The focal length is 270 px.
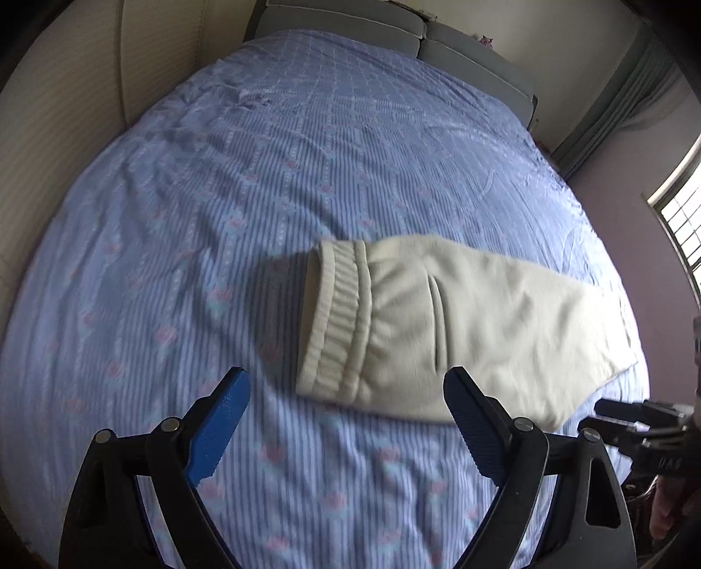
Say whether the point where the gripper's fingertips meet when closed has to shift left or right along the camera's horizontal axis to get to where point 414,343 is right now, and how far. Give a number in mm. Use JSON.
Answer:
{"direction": "right", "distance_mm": 59}

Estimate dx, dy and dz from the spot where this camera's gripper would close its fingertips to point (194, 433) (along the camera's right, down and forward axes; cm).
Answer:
(-4.5, 0.6, -6.7)

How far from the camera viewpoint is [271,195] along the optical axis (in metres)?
0.297

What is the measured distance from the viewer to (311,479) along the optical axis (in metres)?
0.184

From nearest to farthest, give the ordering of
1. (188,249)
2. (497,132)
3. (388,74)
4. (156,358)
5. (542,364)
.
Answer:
(156,358) → (188,249) → (542,364) → (388,74) → (497,132)

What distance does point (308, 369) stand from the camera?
0.661 feet

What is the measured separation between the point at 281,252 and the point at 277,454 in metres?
0.191

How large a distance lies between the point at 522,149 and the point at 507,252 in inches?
36.22

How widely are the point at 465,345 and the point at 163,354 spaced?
28.1 centimetres

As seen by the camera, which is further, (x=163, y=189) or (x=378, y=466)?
(x=163, y=189)

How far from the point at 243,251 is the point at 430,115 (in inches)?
26.80

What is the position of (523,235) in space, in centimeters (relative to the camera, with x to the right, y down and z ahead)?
(35.0, -12.3, 43.7)

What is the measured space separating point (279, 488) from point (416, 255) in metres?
0.263

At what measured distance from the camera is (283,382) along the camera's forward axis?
0.701 ft

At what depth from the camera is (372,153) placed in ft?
1.303

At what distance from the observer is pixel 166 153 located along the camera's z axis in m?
0.294

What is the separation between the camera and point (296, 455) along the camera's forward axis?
0.190 meters

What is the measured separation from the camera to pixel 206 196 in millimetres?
274

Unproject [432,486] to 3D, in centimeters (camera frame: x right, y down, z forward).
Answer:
(8.3, 18.1, 20.3)

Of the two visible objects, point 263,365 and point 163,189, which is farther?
point 163,189

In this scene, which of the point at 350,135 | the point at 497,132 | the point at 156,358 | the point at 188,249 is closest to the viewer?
the point at 156,358

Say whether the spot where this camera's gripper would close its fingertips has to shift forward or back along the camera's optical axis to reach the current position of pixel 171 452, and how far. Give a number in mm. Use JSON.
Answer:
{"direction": "back", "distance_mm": 75}

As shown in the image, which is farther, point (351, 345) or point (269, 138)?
point (269, 138)

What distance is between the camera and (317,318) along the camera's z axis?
0.209 m

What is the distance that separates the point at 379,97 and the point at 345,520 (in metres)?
0.836

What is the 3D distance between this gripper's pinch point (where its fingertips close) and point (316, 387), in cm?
8.5

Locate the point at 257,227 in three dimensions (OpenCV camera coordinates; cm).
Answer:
(-9.5, -7.6, 27.2)
